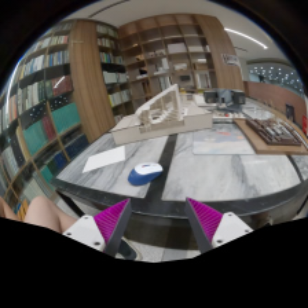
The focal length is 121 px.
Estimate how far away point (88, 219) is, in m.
0.089
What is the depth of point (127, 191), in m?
0.328
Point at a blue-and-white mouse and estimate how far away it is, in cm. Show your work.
Location: (146, 171)
Edges: (128, 180), (160, 165)
Span in the image = sqrt((160 - 128)**2 + (180 - 165)**2) = 35 px
Actual span ~ 10.8 cm
Distance from the camera = focal length * actual span / span in the image = 121 * 10.8 / 35 = 37.3 cm
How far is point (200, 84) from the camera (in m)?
4.915
